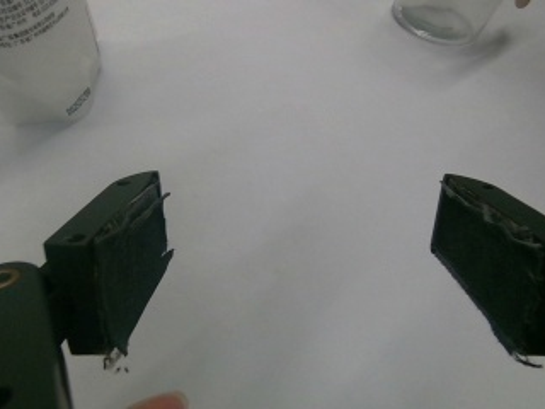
The camera is separated from point (x=348, y=111) by 0.247 m.
In the comparison between point (x=329, y=74) and point (x=113, y=275), the closer to the camera is point (x=113, y=275).
Looking through the camera, point (x=63, y=251) is about 0.068 m away.
Comparing how far point (x=452, y=229) and point (x=310, y=142) are from the camera, the farther is point (x=310, y=142).
